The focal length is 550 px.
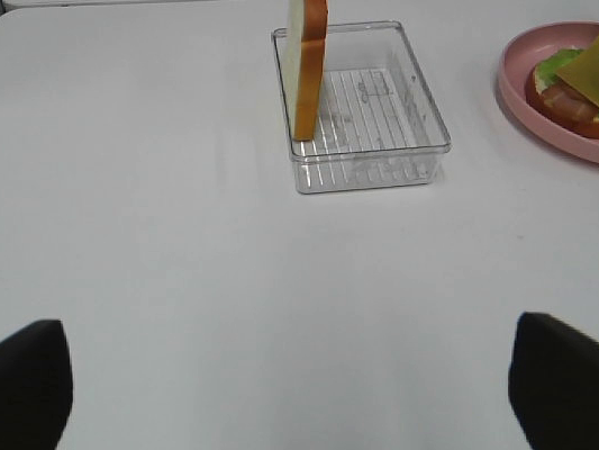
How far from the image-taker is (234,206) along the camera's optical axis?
0.48 meters

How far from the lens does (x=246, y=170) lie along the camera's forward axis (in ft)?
1.65

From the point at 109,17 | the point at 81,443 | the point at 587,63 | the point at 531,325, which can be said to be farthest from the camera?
the point at 109,17

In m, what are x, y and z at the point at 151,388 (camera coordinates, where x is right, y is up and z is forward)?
(-0.099, -0.109, 0.374)

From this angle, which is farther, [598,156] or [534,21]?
[534,21]

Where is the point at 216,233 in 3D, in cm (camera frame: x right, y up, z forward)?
(-6.9, -0.7, 45.7)

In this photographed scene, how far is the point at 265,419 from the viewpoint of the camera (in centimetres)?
36.3

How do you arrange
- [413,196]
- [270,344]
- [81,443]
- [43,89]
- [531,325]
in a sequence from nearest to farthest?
[531,325] → [81,443] → [270,344] → [413,196] → [43,89]

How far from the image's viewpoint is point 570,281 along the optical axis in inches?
17.06

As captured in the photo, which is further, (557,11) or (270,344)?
(557,11)

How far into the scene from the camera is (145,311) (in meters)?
0.41

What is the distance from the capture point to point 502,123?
1.803 feet

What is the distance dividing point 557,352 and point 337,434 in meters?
0.28

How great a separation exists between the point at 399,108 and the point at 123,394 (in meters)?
0.37

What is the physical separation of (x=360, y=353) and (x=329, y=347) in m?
0.02

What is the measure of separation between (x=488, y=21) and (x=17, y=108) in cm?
53.3

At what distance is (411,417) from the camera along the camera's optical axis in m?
0.36

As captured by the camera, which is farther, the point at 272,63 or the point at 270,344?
the point at 272,63

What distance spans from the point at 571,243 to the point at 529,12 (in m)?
0.35

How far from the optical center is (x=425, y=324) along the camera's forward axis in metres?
0.41

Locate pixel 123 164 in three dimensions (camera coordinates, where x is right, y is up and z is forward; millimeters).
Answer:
(-161, 55, 505)

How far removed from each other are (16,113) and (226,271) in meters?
0.29

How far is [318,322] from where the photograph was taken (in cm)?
40.7
